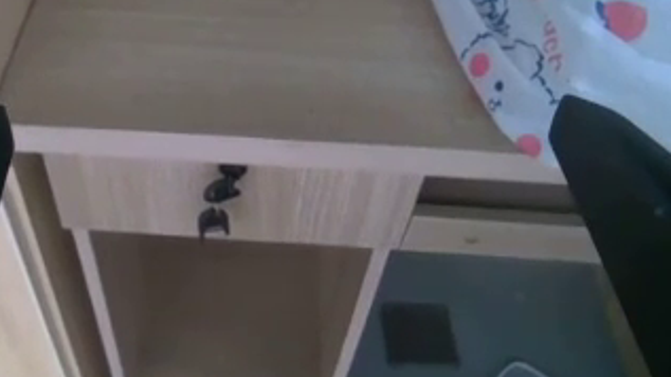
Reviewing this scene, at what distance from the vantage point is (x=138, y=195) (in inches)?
20.37

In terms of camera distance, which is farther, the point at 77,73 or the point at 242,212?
the point at 242,212

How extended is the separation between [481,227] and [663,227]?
0.48 meters

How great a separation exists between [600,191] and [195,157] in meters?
0.37

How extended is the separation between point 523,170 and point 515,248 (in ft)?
0.41

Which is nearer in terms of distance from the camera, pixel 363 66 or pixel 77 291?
pixel 363 66

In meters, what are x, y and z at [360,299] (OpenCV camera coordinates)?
(0.021, 0.108, 0.687)

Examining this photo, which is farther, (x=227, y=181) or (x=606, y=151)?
(x=227, y=181)

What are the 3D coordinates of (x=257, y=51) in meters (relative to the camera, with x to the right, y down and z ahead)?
(-0.060, -0.101, 0.518)

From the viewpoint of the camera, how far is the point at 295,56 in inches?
20.47

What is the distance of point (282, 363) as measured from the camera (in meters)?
0.95

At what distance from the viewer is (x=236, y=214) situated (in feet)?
1.78

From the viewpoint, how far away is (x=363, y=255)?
2.204ft

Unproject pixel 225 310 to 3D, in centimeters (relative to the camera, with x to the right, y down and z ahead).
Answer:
(-15.8, 17.5, 97.9)

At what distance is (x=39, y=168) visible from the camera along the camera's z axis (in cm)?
54.2

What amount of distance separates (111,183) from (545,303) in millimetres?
880

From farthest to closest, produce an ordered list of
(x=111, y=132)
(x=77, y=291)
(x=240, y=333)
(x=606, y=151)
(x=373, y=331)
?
(x=373, y=331) → (x=240, y=333) → (x=77, y=291) → (x=111, y=132) → (x=606, y=151)

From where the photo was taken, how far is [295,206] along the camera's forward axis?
54.1 centimetres

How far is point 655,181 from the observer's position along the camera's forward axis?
0.11 metres

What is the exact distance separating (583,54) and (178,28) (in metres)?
0.28

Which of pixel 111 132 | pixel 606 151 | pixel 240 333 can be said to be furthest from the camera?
pixel 240 333

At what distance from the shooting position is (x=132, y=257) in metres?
0.80

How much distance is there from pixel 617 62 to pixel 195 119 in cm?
25.8
